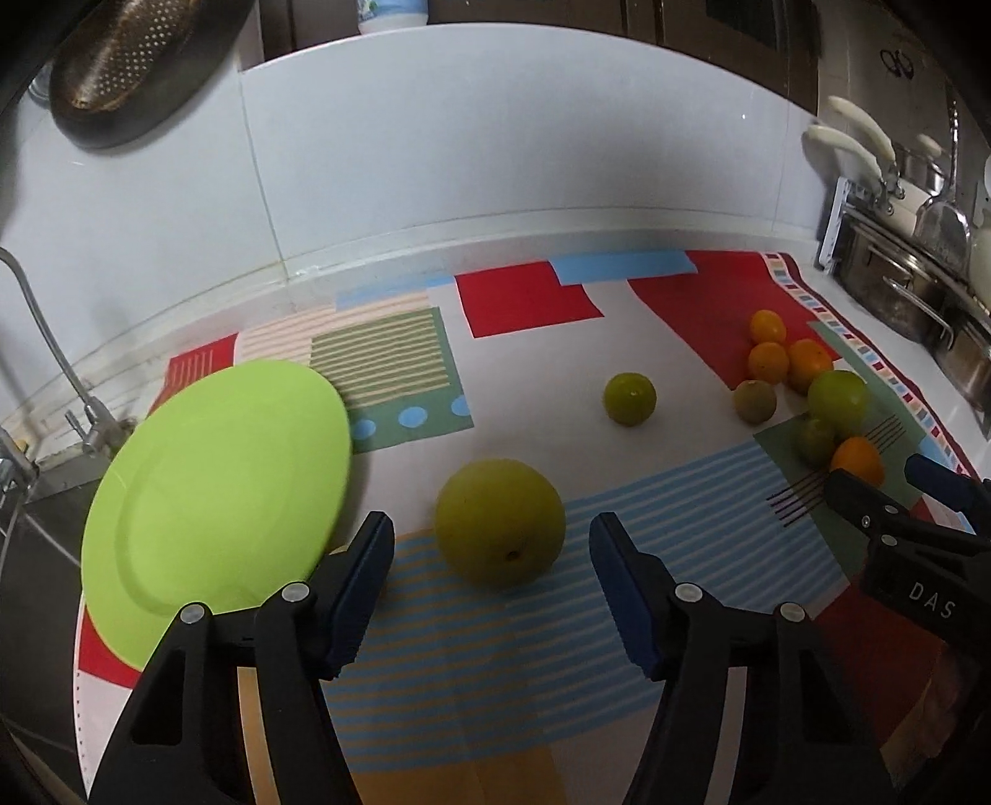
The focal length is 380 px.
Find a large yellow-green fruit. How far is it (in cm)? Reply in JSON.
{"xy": [500, 515], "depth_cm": 12.5}
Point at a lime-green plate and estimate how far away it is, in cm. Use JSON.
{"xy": [218, 507], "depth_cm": 17.3}
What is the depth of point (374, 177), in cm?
25.7
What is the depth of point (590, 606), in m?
0.14
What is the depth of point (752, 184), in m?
0.32
